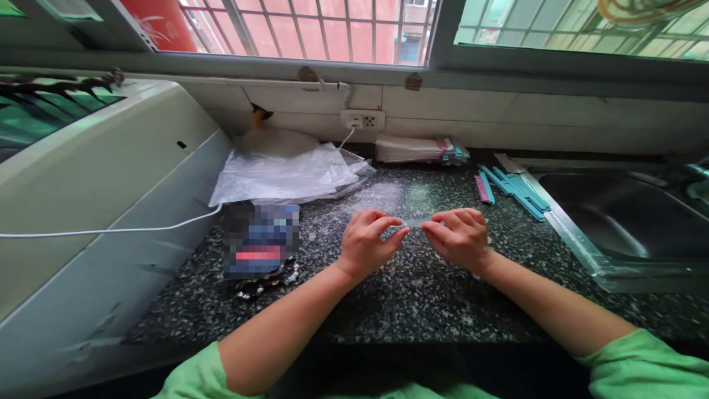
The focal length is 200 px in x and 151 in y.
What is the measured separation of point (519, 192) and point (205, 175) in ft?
2.265

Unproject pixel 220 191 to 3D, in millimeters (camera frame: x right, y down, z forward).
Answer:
(-235, -19, 404)

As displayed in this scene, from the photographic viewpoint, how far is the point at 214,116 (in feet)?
1.878

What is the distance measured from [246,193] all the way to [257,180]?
55 millimetres

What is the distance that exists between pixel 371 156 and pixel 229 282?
460 millimetres

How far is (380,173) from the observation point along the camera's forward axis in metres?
0.503

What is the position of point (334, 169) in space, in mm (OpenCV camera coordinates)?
(-41, -89, 456)

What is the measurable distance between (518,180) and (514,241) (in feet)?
0.774

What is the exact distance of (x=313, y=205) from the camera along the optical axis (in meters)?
0.439

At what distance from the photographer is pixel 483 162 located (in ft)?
1.679

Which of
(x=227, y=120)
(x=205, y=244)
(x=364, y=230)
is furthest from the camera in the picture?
(x=227, y=120)

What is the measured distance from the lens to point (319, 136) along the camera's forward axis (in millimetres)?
646

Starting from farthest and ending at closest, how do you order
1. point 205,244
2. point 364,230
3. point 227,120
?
point 227,120, point 205,244, point 364,230

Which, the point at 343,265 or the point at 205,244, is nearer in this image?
the point at 343,265

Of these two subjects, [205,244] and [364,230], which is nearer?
[364,230]

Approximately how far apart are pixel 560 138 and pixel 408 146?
463 millimetres

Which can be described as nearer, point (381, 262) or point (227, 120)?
point (381, 262)

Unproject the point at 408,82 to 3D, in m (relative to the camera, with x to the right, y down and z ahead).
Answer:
(0.126, -0.360, 0.436)

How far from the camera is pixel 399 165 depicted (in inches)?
20.48

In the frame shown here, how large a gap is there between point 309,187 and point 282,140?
9.68 inches

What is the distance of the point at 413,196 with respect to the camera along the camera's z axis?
1.418 feet

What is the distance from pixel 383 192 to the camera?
1.478 ft

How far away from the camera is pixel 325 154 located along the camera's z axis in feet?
1.643
